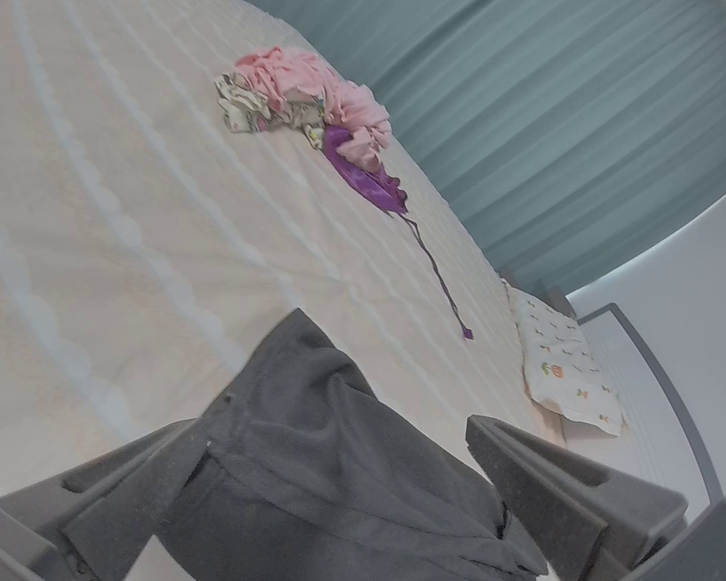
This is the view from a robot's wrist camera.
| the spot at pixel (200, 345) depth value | 15.5 cm |
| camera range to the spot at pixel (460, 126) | 133.2 cm |
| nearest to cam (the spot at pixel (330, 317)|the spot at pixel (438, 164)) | the spot at pixel (330, 317) |
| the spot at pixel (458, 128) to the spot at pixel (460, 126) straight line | 1.9 cm |
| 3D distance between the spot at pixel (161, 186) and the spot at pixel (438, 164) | 154.1 cm |
